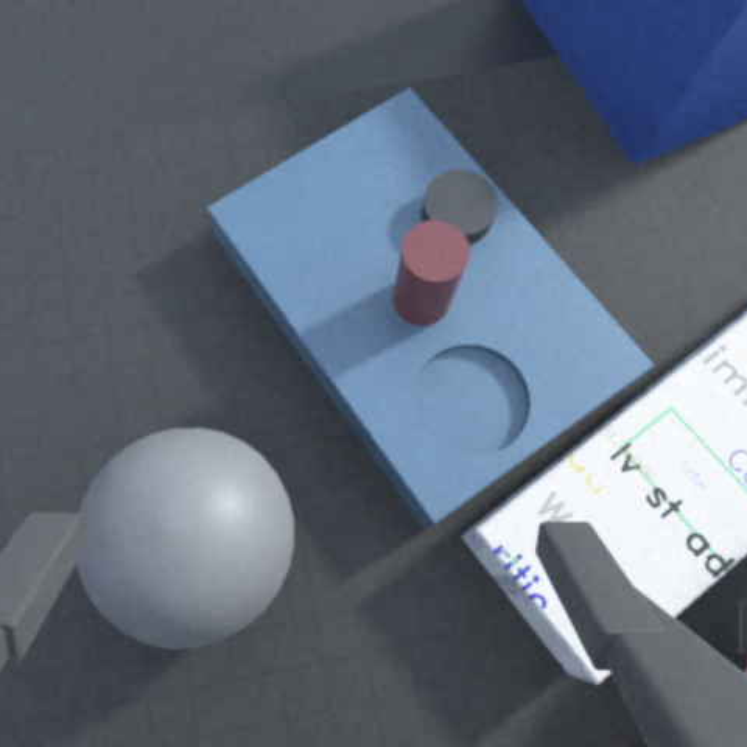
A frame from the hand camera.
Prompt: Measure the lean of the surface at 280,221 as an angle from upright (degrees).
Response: 90°.

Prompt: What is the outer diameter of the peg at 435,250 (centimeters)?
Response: 1.8 cm.

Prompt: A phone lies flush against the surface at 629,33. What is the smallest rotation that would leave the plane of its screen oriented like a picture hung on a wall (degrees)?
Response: 0°.

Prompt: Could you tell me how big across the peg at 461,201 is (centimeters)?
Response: 2.3 cm.

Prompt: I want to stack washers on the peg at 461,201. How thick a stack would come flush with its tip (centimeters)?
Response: 0.8 cm.

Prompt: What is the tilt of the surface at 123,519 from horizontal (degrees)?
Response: 22°.

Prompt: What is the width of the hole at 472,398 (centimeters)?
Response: 3.4 cm.

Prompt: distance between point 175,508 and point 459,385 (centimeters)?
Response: 9.4 cm.

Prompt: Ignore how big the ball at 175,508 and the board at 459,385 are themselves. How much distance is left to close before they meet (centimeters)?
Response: 2.9 cm.

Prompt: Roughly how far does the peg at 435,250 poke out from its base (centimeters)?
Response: 3.2 cm.

